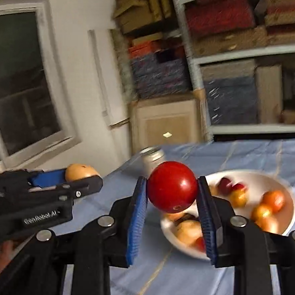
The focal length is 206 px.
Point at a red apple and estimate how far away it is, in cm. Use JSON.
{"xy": [173, 187], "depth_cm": 11.0}
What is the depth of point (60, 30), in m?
1.25
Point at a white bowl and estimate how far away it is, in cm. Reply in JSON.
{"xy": [291, 196], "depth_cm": 33.0}
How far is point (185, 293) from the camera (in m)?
0.24
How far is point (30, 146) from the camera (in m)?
1.18
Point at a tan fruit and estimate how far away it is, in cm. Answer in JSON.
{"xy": [81, 172], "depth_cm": 20.3}
